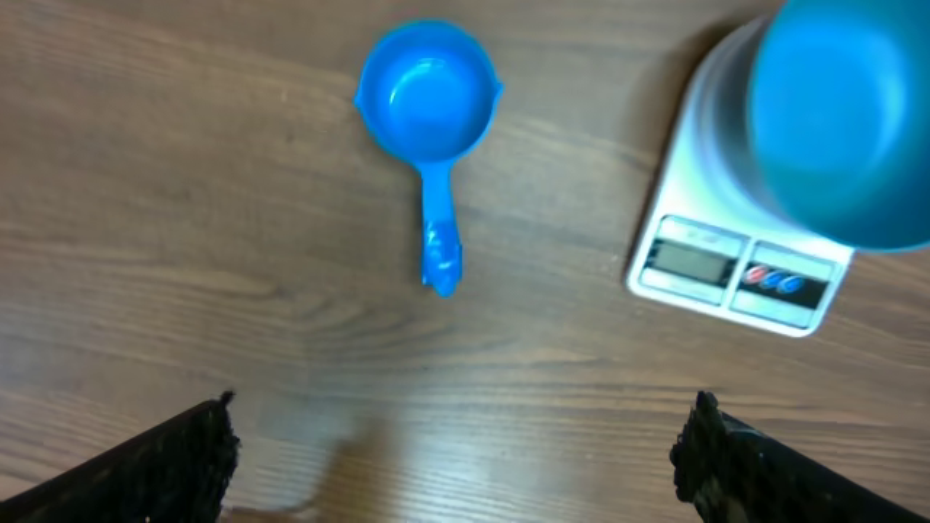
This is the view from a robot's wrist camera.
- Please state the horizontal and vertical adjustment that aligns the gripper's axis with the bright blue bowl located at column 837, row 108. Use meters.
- 0.256 meters to the right, 0.026 meters up.
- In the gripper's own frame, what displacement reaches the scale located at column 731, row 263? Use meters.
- 0.196 meters to the right, 0.082 meters down, 0.242 meters forward.
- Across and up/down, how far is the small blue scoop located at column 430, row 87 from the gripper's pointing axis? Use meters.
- 0.026 meters to the left, 0.036 meters up.
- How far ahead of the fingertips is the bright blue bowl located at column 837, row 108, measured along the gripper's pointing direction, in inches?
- 10.5 inches.
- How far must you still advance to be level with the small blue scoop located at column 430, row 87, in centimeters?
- 28.8 centimeters.
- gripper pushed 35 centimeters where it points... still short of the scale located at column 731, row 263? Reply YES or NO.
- NO.
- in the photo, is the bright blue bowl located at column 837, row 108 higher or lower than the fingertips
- Higher.
